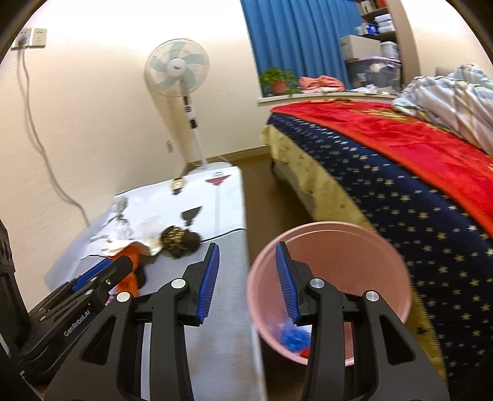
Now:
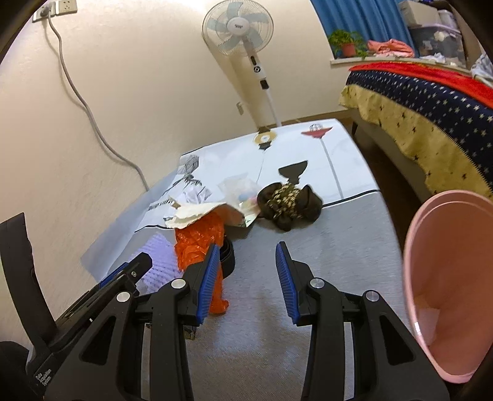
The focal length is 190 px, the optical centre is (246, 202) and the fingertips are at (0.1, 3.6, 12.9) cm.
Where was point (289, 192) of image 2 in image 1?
[178, 233]
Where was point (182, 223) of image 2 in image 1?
[113, 252]
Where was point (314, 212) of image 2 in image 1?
[194, 245]
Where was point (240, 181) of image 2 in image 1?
[152, 223]
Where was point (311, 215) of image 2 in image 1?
[192, 248]
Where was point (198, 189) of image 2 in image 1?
[125, 228]
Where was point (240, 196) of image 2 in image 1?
[151, 234]
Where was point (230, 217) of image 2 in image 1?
[142, 249]
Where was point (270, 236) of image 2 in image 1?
[169, 261]
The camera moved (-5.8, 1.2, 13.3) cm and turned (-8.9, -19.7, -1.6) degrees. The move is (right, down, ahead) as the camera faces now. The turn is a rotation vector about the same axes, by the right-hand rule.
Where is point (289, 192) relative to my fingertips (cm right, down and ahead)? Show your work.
In image 1: (178, 233)
Lens distortion: too large to triangulate
Depth by eye ≈ 22.3 cm
Right of the camera ≈ 5.2 cm
Down from the camera ≈ -1.2 cm
Offset = (right, down, depth) - fingertips = (5.2, -1.2, 22.3) - (0.1, 3.6, 12.9) = (5.1, -4.8, 9.4) cm
Between the fingers? no
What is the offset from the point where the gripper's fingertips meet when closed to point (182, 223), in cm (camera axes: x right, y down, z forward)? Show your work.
In image 1: (113, 252)
Lens distortion: too large to triangulate
Depth by eye ≈ 18.4 cm
Right of the camera ≈ -6.5 cm
Down from the camera ≈ 2.1 cm
Offset = (right, down, depth) - fingertips = (-6.5, 2.1, 18.4) - (0.1, 3.6, 12.9) = (-6.6, -1.5, 5.5) cm
Between the fingers? no
